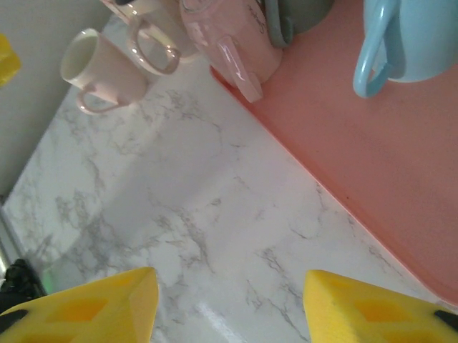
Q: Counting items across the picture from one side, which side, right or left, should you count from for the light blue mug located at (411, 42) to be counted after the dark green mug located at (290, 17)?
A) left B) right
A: A
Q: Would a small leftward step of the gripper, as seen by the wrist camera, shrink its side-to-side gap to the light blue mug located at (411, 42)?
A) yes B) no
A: B
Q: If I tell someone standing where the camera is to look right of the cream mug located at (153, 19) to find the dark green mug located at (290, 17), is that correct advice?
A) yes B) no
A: A
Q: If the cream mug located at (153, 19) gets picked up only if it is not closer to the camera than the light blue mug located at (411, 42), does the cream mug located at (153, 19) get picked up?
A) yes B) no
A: A
